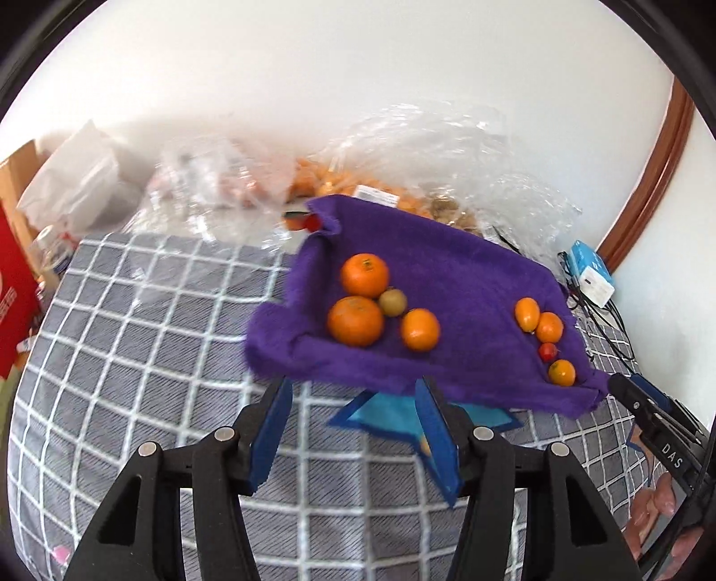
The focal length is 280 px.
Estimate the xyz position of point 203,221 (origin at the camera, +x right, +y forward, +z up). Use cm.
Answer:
(-15.2, 24.0, 9.1)

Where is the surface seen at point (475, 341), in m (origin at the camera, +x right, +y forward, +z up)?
(0.120, 0.250, -0.030)

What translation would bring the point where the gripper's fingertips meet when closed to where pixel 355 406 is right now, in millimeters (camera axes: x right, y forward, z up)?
(2, 58, -34)

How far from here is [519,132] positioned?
331mm

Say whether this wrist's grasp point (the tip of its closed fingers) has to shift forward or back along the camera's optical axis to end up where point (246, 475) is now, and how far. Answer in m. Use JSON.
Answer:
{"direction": "back", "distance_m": 0.071}

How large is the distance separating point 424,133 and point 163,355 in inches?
15.78

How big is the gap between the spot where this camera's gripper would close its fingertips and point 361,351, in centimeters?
4.8

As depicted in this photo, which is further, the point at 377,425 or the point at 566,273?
the point at 566,273

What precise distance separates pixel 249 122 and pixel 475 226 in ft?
1.228

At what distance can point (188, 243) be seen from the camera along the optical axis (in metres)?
0.235

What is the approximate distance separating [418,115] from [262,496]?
1.359 feet

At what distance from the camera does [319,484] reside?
0.488ft

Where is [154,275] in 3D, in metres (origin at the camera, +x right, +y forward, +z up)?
(-0.188, 0.210, 0.034)

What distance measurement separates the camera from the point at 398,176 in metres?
0.353

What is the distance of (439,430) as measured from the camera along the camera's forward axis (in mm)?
81

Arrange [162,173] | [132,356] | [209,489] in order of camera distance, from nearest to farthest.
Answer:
1. [209,489]
2. [132,356]
3. [162,173]

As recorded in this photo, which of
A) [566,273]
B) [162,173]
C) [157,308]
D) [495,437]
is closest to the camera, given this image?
[495,437]

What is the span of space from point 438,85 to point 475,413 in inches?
17.02

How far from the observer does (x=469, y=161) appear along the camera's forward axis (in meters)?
0.351

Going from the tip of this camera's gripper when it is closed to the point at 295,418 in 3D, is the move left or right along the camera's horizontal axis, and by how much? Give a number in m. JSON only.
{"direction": "left", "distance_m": 0.039}

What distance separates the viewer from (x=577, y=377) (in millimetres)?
232

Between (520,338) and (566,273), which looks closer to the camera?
(520,338)

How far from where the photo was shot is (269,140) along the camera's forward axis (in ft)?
1.173

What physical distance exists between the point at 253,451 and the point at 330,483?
110 mm

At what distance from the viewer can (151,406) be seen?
0.147 meters

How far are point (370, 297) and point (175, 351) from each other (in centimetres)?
16.7
